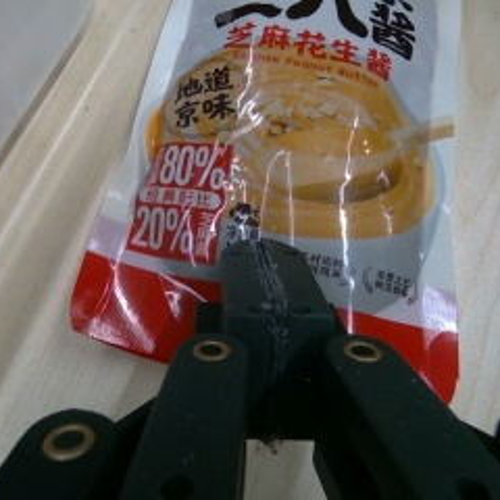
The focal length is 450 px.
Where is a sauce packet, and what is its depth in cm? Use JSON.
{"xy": [290, 151], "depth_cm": 11.0}
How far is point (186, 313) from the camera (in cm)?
9.7
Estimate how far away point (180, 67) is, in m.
0.132
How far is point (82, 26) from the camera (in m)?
0.148
